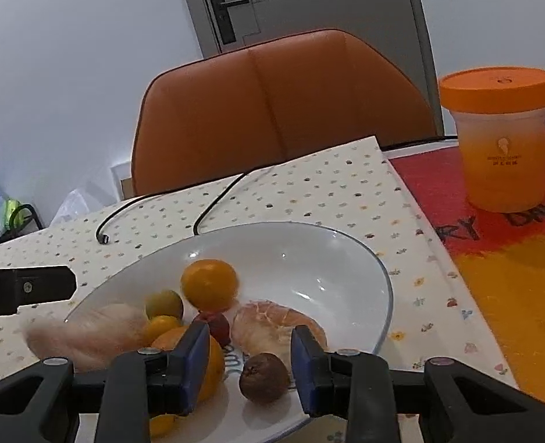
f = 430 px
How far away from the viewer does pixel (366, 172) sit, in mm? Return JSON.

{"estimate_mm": 468}

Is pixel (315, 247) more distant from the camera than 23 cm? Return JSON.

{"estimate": true}

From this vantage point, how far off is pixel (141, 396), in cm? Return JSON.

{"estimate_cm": 7.4}

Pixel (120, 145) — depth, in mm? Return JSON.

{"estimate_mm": 1760}

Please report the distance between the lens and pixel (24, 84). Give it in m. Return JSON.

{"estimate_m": 1.630}

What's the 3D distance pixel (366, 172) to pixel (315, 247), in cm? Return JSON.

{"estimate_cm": 20.7}

